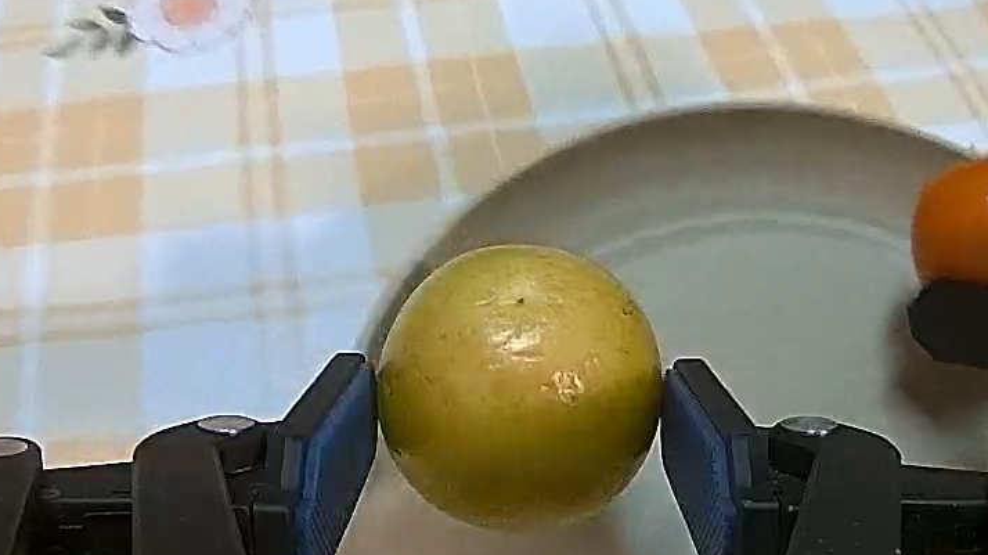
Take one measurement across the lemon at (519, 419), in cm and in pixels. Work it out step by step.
Actual size ≈ 4.1 cm
Edge pixels: (519, 247), (519, 526)
Apparent size = 526 - 247 = 279 px
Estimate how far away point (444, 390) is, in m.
0.14
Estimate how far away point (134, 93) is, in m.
0.28
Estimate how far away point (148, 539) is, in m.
0.08
